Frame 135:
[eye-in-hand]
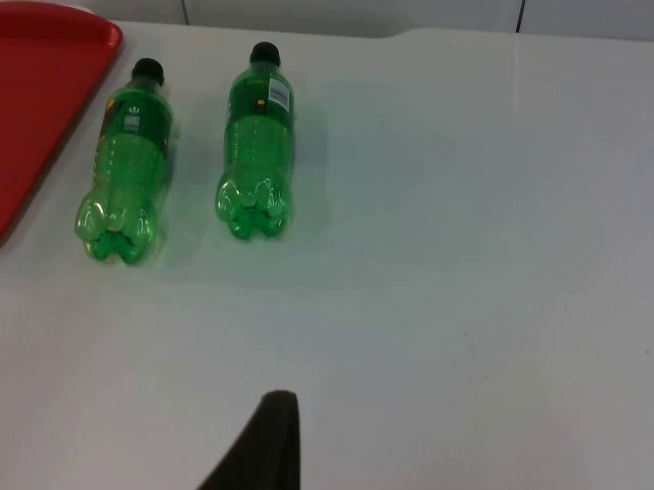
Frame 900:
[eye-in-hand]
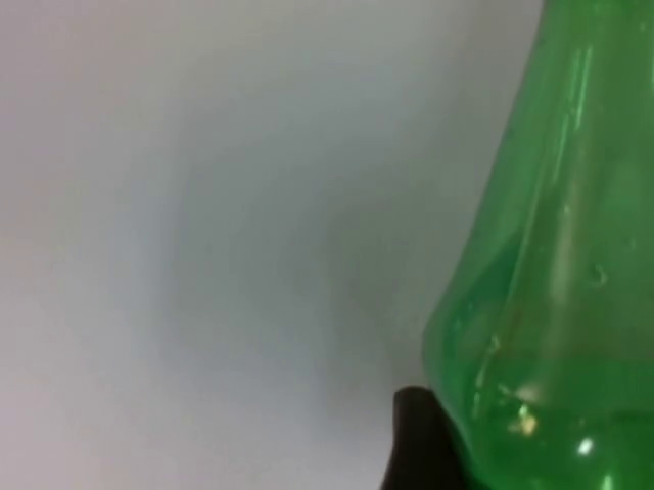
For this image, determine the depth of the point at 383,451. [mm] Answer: Roughly 143 mm.
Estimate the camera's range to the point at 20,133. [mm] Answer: The camera is 141 mm from the point at 20,133.
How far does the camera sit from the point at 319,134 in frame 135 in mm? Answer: About 610 mm.
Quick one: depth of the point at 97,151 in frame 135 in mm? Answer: Maybe 531 mm.
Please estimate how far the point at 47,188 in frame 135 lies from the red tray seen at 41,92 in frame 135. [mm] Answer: ~152 mm
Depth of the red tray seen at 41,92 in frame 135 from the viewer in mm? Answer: I'd say 661 mm.
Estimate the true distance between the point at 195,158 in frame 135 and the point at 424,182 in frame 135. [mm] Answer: Around 216 mm, point to point.
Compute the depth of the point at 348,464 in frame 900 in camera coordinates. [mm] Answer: Approximately 144 mm.
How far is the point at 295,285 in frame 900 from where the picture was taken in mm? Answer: Somewhere near 137 mm.
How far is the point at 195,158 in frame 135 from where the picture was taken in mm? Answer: About 590 mm from the camera.
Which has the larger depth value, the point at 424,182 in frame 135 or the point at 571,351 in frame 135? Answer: Looks like the point at 424,182 in frame 135.
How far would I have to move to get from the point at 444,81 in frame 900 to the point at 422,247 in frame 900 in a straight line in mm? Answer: Roughly 35 mm.
